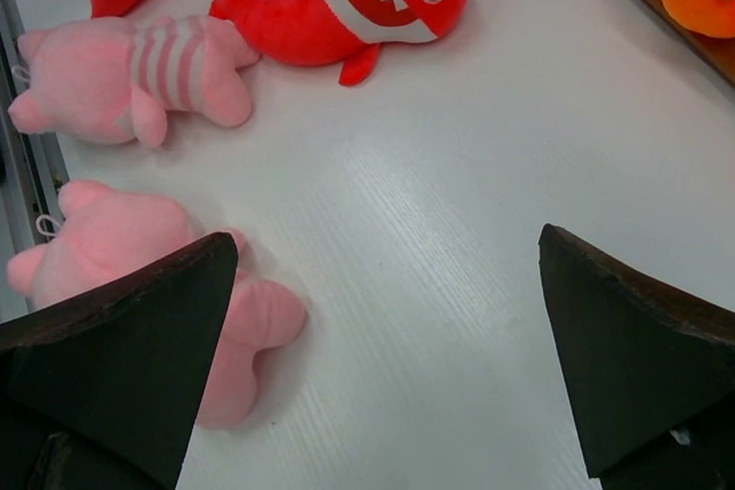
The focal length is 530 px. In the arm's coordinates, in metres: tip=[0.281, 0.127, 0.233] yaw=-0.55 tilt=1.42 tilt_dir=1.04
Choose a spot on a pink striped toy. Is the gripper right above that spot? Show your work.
Pink striped toy: pixel (106, 76)
Going straight down, the gripper lands at: (452, 375)
Error right in the image ≈ -0.254 m
Error up in the image ≈ 0.219 m
Image right, in the arm's axes = (cos(yaw), sin(yaw)) = (cos(-0.55), sin(-0.55)) = (0.853, -0.523)
Image up, in the arm's axes = (-sin(yaw), cos(yaw)) = (0.523, 0.853)
Move = error right × image right + error up × image up = -0.254 × (0.853, -0.523) + 0.219 × (0.523, 0.853) = (-0.102, 0.320) m
Goal = tip + move = (0.281, 0.127) + (-0.102, 0.320) = (0.179, 0.447) m
Length of the move = √((-0.102)² + 0.320²) = 0.336 m
Lined up (within 0.02 m)? 0.336 ≥ 0.02, so no
